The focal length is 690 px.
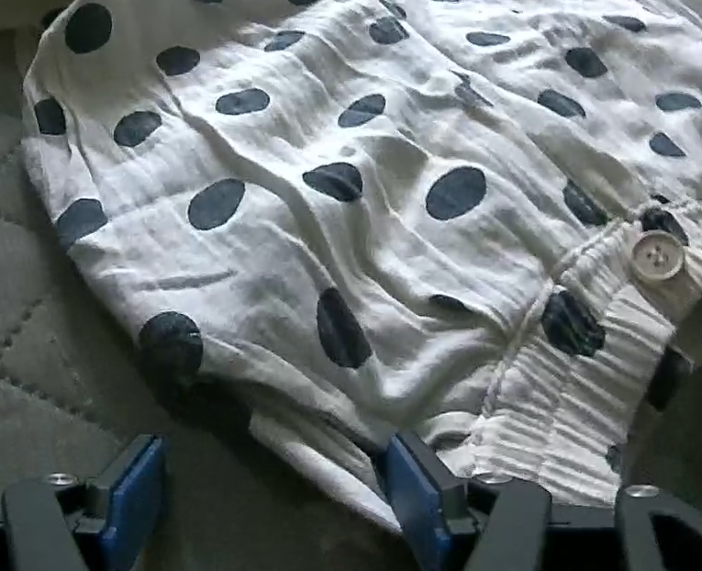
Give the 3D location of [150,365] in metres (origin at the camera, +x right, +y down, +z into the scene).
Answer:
(-0.055, 0.022, 0.182)

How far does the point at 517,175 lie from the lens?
8.60 inches

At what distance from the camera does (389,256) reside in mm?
190

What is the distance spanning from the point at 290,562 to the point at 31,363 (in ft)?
0.311

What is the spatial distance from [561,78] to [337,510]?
20.3cm

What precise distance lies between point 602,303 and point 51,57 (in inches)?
8.44

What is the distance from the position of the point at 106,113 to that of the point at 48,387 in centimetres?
11.1

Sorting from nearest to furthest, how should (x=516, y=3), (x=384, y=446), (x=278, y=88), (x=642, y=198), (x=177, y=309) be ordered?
(x=384, y=446) → (x=177, y=309) → (x=642, y=198) → (x=278, y=88) → (x=516, y=3)

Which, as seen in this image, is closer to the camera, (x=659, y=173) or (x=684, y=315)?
(x=684, y=315)

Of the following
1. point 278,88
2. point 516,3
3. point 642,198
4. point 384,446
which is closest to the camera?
point 384,446

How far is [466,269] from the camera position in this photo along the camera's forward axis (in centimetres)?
18.3

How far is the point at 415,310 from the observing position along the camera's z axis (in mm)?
176

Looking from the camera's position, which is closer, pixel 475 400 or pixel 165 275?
pixel 475 400

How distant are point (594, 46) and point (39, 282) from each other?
25.8 centimetres

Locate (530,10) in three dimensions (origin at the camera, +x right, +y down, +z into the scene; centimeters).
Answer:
(9.2, -13.6, 31.5)

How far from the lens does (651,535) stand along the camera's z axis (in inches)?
3.19

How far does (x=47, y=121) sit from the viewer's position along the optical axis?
22.9 cm

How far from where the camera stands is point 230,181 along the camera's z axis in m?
0.212

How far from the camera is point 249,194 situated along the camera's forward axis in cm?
20.4

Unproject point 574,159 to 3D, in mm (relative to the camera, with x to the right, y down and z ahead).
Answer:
(80, -44, 230)

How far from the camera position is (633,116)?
25.9 cm

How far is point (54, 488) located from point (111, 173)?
0.473 ft

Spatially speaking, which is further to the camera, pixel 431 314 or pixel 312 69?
pixel 312 69
